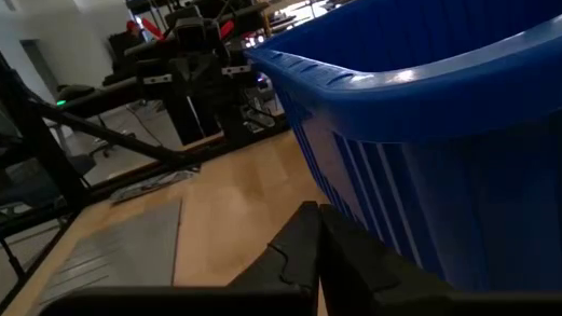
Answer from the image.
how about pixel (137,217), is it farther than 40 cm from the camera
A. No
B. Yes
B. Yes
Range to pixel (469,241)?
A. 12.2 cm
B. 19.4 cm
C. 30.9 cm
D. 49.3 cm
A. 12.2 cm
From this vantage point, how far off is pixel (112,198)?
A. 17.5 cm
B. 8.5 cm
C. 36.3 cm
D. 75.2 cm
D. 75.2 cm
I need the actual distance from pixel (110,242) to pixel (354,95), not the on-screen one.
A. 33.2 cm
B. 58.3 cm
B. 58.3 cm
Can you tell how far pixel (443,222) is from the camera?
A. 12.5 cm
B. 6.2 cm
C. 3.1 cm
A. 12.5 cm
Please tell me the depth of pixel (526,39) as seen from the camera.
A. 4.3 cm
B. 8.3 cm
B. 8.3 cm
